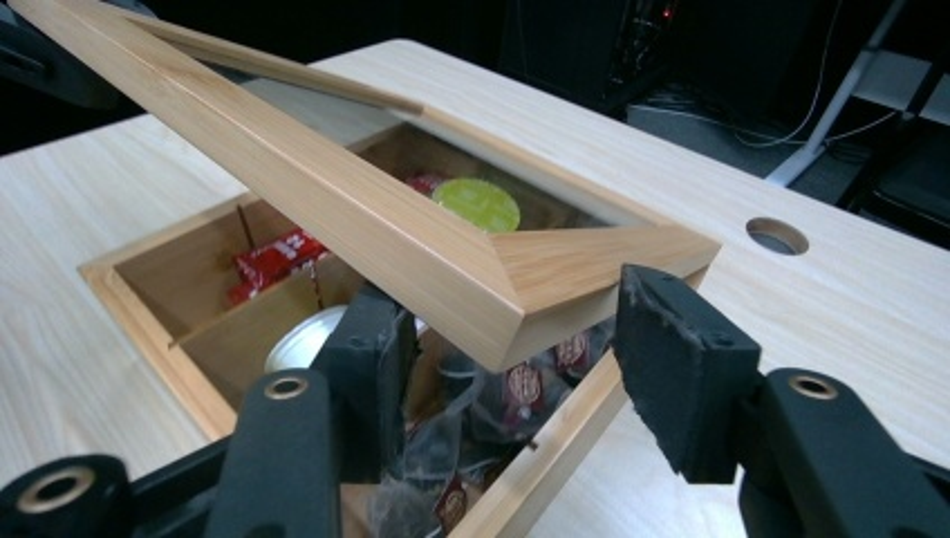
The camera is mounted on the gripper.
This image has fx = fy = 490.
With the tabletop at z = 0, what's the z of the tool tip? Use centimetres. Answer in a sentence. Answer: The drop is 16.4 cm.
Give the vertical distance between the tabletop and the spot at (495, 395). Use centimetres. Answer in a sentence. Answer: It's 6.9 cm up.
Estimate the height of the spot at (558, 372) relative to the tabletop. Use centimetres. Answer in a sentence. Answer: It's 6.0 cm up.
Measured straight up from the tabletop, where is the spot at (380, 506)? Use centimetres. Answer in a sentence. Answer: Its height is 4.9 cm.
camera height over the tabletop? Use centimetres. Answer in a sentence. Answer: It's 24.7 cm up.
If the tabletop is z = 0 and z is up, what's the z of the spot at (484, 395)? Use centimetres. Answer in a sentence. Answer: Its height is 6.4 cm.
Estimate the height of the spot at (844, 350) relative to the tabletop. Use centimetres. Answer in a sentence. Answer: It's 0.0 cm up.
